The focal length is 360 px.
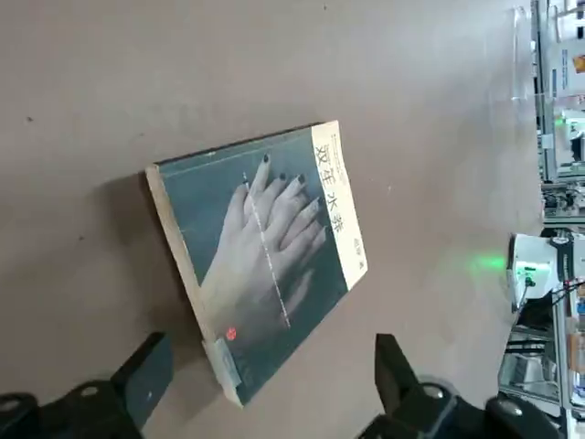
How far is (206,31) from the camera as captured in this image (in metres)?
0.253

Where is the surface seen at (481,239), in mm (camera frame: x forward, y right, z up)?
(805, 427, -33)

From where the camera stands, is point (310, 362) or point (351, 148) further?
point (351, 148)

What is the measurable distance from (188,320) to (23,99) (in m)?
0.158

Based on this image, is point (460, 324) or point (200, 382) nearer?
point (200, 382)

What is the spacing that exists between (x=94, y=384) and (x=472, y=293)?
791 mm

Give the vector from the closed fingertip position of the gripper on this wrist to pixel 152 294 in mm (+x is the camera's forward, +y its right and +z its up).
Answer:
(67, -81, 6)

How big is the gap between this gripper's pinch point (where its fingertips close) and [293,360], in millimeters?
183

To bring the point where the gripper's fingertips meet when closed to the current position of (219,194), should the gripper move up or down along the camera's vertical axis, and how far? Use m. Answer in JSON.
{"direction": "up", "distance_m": 0.070}

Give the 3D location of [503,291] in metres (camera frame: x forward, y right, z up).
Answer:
(0.986, 0.585, -0.187)

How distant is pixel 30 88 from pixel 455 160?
66.6 centimetres

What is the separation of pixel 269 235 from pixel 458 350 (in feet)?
1.912

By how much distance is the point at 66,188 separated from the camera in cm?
18.7

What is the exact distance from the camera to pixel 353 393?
0.398 m

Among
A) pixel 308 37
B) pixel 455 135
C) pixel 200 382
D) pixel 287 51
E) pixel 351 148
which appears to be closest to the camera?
pixel 200 382

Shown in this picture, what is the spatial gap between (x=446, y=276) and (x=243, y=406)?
50.2cm

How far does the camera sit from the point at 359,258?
0.372m

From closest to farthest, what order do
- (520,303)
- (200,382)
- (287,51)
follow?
(200,382) → (287,51) → (520,303)

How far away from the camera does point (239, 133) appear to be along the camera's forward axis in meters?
0.277

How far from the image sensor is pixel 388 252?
1.513ft

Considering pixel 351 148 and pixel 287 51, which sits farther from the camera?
pixel 351 148

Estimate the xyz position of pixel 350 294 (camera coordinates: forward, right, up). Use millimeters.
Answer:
(395, 63, -78)

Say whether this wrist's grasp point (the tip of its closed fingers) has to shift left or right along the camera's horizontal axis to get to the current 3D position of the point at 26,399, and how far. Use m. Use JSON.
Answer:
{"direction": "left", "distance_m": 0.063}

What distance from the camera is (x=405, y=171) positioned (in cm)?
50.4

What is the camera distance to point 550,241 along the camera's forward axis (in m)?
1.005

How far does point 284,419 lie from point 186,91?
0.925 feet

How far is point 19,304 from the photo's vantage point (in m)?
0.171
